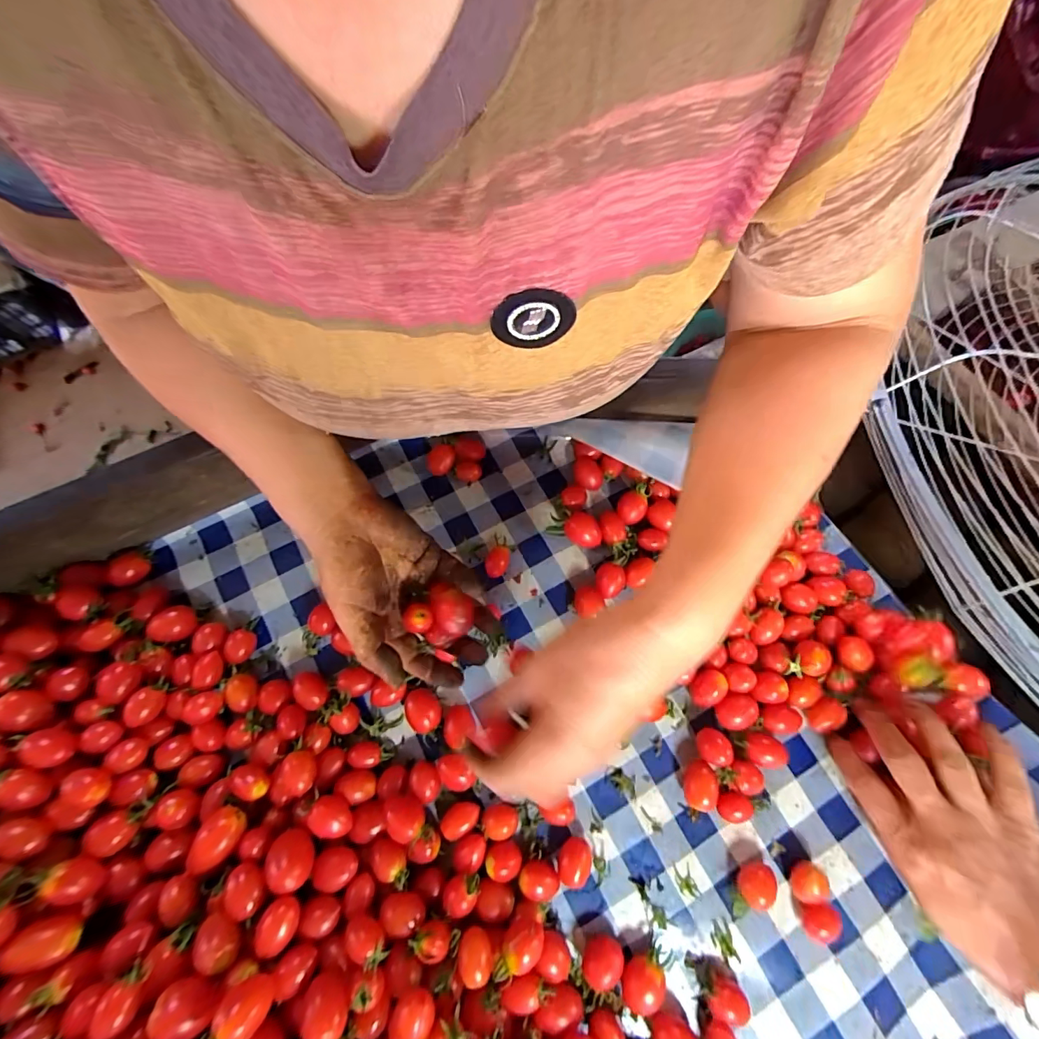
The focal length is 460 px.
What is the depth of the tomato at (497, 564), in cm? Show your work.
Opposite edges: (497, 544), (497, 579)
Real span ≈ 3.0 cm
Apparent span = 579 - 544 = 35 px
Depth = focal length · real span / apparent span = 460 · 3.0 / 35 = 39.4 cm
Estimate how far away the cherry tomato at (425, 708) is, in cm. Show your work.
Opposite edges: (422, 688), (422, 734)
Real span ≈ 3.7 cm
Apparent span = 734 - 688 = 46 px
Depth = focal length · real span / apparent span = 460 · 3.7 / 46 = 37.0 cm
